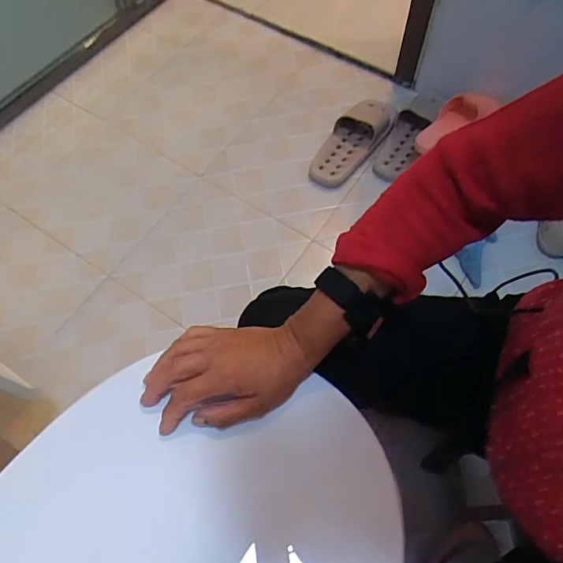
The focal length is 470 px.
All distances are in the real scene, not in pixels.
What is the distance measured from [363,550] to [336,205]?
0.772m

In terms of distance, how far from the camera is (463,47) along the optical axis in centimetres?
113.7

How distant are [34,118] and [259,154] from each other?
1.942 feet

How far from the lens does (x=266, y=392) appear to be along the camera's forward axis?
0.414 meters

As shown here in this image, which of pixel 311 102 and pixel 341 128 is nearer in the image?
pixel 341 128

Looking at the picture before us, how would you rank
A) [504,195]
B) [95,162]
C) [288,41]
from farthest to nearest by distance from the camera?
1. [288,41]
2. [95,162]
3. [504,195]

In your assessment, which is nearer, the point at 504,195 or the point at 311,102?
the point at 504,195

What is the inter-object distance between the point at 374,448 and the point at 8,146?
3.818 feet

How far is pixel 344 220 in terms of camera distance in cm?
103.9

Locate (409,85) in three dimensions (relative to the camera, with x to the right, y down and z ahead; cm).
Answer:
(32.2, -49.2, 118.6)

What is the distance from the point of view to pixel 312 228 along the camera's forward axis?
1.035 meters

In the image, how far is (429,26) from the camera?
3.382 feet

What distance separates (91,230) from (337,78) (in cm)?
74.7

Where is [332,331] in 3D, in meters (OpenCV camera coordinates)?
(0.045, 0.044, 0.416)

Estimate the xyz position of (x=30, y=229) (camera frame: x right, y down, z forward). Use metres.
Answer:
(-0.560, -0.115, 1.051)

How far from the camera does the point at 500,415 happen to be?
464 mm

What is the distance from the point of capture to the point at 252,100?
1220mm

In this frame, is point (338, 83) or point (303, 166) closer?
point (303, 166)

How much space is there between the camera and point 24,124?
119.4 centimetres

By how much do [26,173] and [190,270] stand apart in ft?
1.646

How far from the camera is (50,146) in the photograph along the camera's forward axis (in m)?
1.189

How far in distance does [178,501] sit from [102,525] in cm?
6.1

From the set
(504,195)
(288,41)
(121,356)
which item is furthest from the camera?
(288,41)
